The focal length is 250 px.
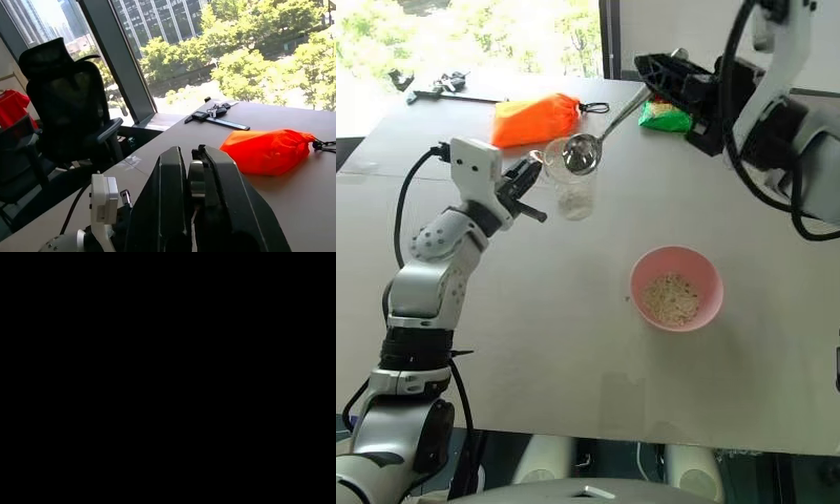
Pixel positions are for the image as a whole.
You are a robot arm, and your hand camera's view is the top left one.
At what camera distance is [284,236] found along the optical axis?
61mm

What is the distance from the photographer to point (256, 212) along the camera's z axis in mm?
65

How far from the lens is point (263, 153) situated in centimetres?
48.4

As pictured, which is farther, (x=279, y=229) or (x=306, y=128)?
(x=306, y=128)

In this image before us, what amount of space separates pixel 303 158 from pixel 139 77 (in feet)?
4.596

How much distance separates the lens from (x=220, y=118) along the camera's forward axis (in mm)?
776

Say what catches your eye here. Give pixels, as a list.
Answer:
- black office chair [70, 102]

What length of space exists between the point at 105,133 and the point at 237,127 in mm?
585

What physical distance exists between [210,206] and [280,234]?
0.059ft

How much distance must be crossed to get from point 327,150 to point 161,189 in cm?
52.5

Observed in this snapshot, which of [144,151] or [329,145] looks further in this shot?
[144,151]

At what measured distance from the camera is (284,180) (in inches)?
18.41

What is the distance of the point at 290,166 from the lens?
47.4 cm

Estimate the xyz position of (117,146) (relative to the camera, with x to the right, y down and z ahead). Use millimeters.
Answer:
(-233, 96, 1176)

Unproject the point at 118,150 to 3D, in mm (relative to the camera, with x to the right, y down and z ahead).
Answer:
(-229, 121, 1188)

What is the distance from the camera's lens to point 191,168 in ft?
0.264

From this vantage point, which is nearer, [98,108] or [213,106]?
[213,106]

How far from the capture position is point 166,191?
0.069 meters
